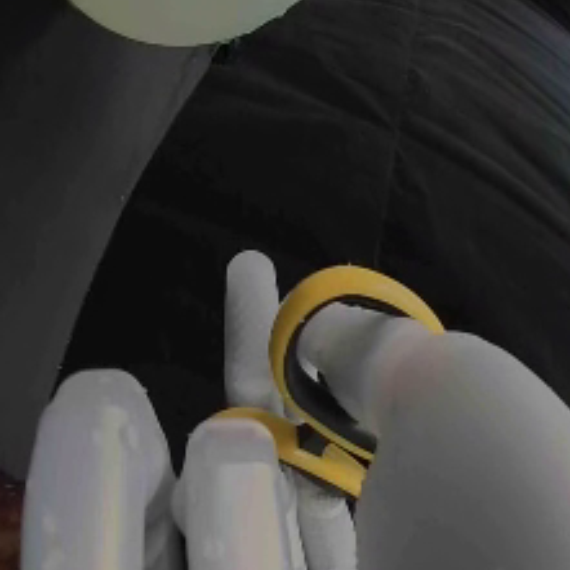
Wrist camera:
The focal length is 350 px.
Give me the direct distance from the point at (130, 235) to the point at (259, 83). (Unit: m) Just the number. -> 0.443
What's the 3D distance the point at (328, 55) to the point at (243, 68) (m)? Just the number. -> 0.261
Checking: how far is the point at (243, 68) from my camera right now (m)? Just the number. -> 0.875
